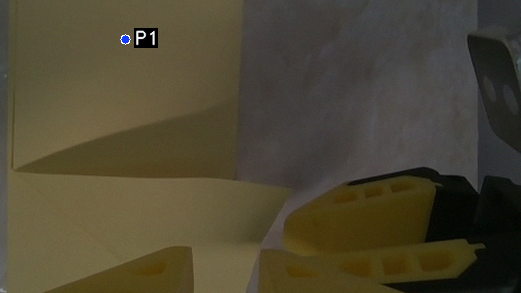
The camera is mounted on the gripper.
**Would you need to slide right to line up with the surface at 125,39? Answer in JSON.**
{"result": false}

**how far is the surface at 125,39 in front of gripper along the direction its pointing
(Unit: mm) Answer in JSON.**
{"result_mm": 78}

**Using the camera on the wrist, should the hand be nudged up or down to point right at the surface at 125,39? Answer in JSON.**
{"result": "up"}

